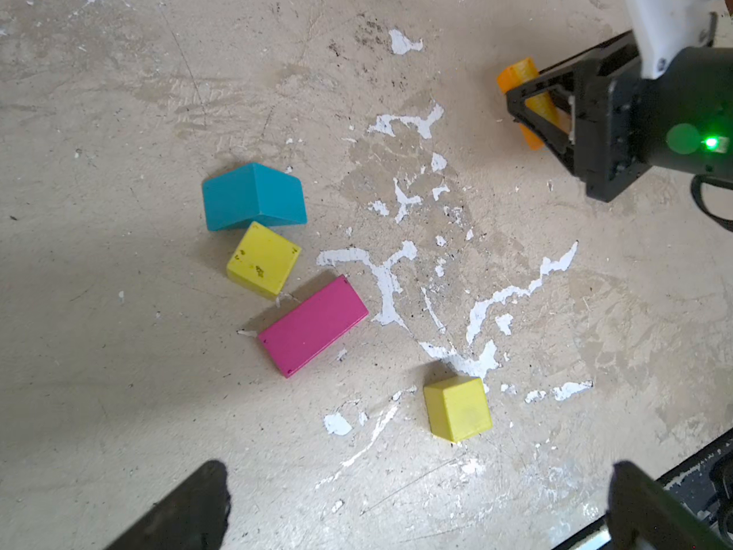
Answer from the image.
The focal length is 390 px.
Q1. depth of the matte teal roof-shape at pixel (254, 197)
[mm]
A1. 229 mm

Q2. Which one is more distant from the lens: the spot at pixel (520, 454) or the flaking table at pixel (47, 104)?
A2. The spot at pixel (520, 454)

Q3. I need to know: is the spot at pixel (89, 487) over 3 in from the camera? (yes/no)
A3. Yes

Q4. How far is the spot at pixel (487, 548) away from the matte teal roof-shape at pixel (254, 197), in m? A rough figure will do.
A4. 0.26 m

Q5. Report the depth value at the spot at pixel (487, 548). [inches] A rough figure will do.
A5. 10 in

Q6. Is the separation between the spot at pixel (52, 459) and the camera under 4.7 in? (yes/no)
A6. No

